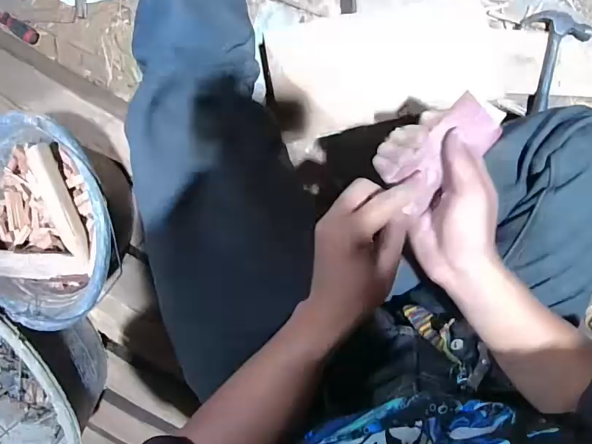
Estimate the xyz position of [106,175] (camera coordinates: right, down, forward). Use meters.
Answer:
(-0.268, -0.056, 0.589)

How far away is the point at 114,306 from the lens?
644 millimetres

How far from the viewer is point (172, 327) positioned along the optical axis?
457mm

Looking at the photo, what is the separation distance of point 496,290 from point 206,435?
28.5 centimetres

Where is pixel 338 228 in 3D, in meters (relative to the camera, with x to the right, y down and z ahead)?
(0.033, 0.005, 0.346)

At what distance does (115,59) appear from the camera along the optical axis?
70.3 centimetres

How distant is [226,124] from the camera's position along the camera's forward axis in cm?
38.9

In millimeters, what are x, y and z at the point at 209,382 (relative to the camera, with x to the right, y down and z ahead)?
(-101, 181, 475)

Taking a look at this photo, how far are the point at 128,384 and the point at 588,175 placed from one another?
714 millimetres

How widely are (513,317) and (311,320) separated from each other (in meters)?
0.167

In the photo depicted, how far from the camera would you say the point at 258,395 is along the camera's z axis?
1.210 feet

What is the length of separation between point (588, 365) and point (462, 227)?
0.620 feet

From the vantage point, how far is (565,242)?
41.7cm

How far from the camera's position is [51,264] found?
1.571ft

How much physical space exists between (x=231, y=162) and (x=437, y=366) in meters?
0.291

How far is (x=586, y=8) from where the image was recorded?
61.0cm

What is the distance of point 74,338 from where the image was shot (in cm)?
57.7
